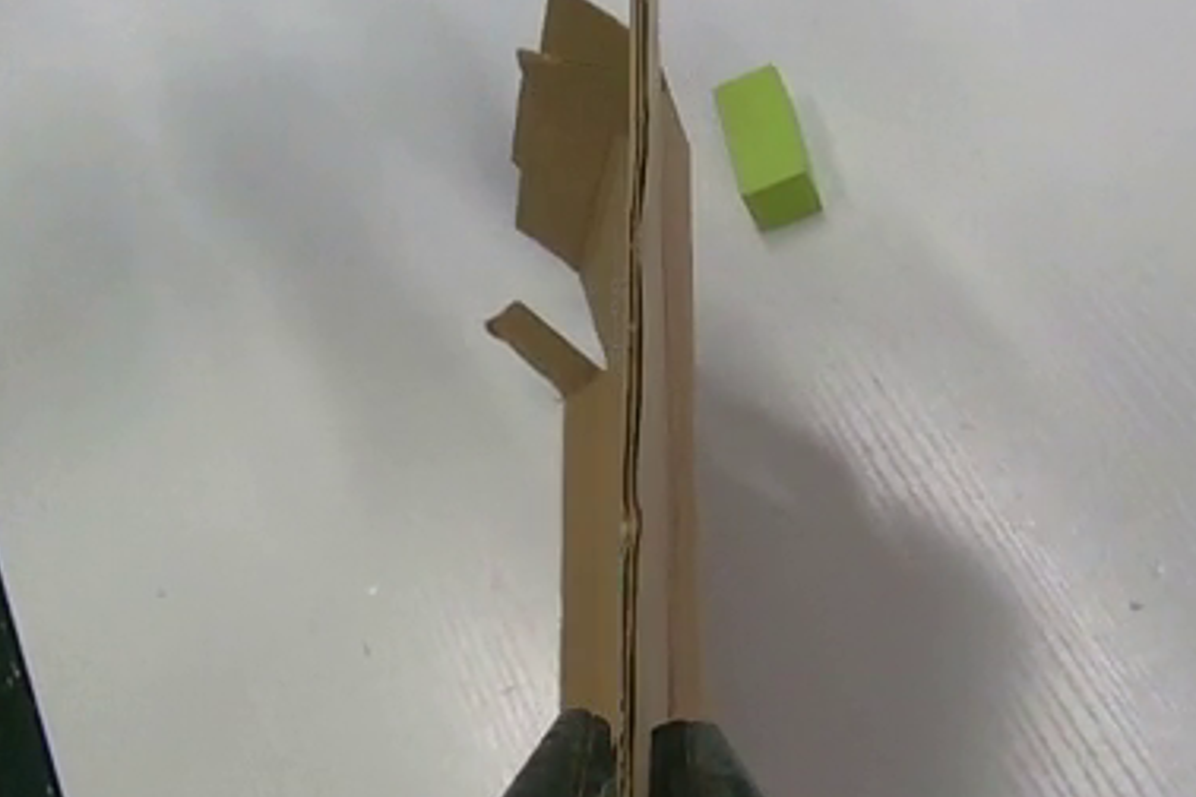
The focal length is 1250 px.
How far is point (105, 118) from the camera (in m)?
0.60
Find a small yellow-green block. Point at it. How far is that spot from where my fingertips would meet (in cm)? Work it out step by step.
Where the fingertips would meet: at (638, 743), depth ≈ 14.9 cm
Small yellow-green block: at (764, 131), depth ≈ 44.0 cm
Forward = object depth − fingertip depth = 44.0 − 14.9 = 29.1 cm
Right of the fingertips ≈ 4.0 cm
Down from the fingertips ≈ -18.1 cm
Total distance = √(forward² + right² + down²) = √(29.1² + 4.0² + (-18.1)²) = 34.5 cm
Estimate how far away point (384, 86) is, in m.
0.54
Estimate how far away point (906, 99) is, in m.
0.45
